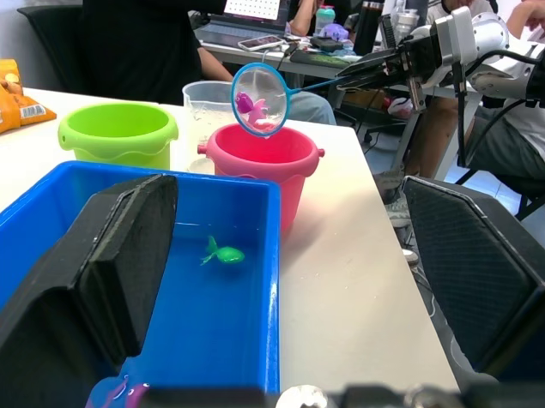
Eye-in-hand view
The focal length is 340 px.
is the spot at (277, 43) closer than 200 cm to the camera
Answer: yes
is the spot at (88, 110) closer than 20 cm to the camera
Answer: no
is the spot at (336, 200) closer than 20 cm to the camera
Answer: no
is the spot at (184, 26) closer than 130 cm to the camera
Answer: yes
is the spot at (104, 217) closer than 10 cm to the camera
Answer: yes
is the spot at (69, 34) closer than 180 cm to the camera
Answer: yes
